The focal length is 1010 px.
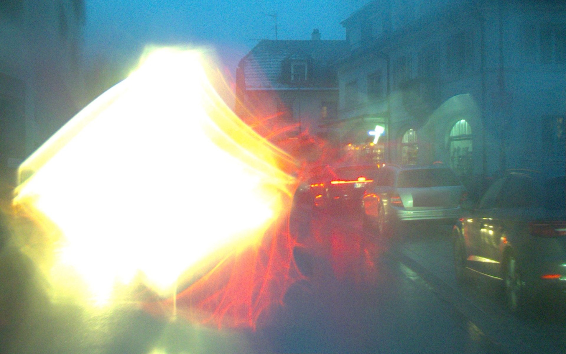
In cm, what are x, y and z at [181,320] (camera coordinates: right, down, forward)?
(-96, 140, 973)

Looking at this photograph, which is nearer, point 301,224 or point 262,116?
point 301,224

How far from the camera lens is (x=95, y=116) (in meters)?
64.0

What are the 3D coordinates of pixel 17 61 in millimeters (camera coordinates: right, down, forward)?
(-6183, -2594, 23661)

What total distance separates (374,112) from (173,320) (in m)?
44.2

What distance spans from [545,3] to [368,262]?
14102 mm

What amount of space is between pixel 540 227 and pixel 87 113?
56.7 metres

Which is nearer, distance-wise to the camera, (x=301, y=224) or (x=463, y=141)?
(x=301, y=224)

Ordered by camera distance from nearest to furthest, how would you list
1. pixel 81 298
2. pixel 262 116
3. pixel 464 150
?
pixel 464 150 < pixel 81 298 < pixel 262 116

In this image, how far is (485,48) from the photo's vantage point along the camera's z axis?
37633mm

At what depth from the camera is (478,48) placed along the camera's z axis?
127ft

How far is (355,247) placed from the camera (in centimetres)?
2874

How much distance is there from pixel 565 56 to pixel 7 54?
2257cm

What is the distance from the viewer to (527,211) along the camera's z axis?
9.44 metres

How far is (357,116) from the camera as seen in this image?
187 ft

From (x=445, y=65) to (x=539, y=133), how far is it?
6.29 meters

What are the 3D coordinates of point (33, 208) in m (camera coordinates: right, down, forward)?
(-7.64, 1.08, 31.13)

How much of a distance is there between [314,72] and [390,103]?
20.7 meters

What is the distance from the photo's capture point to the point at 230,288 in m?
12.3

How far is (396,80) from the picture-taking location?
4931 centimetres

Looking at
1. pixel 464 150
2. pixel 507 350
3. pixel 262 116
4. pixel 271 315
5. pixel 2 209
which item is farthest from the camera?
pixel 262 116

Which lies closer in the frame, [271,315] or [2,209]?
[271,315]

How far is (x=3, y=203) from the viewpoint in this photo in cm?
2877
